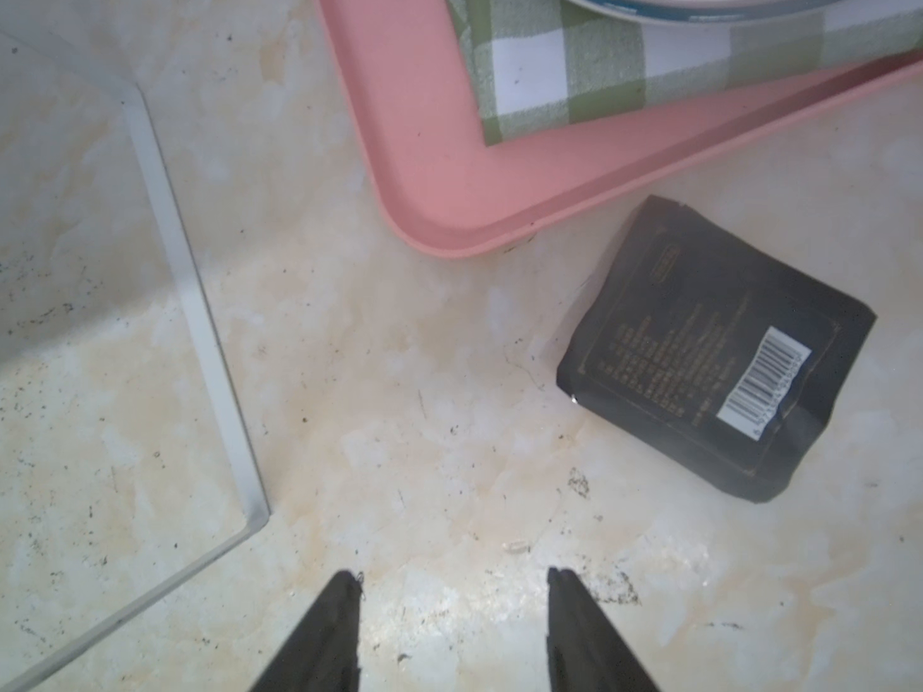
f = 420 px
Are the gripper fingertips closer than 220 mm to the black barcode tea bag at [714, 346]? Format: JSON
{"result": true}
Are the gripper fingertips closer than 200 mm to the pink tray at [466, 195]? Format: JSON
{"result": true}
